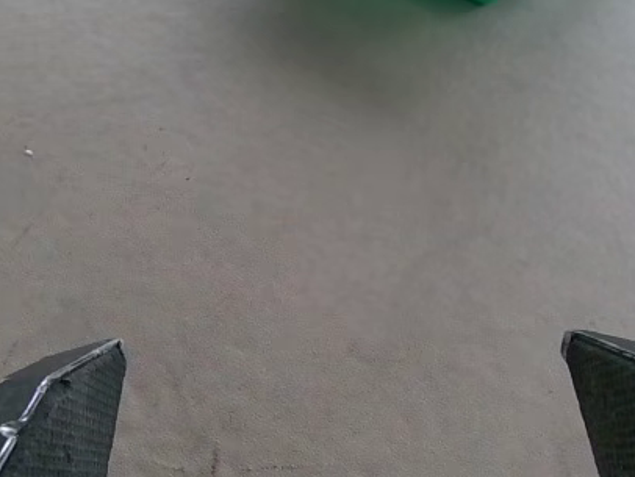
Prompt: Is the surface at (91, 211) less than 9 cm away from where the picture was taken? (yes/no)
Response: no

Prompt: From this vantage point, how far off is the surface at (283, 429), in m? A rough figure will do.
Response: Depth: 0.13 m.

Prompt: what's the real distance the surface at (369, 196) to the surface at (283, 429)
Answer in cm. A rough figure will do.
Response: 7 cm

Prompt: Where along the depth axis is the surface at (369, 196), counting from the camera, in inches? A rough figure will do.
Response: The surface at (369, 196) sits about 7 in away.

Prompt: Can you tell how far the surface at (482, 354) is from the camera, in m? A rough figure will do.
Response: It's about 0.14 m away.

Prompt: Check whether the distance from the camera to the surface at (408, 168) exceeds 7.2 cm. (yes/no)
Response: yes

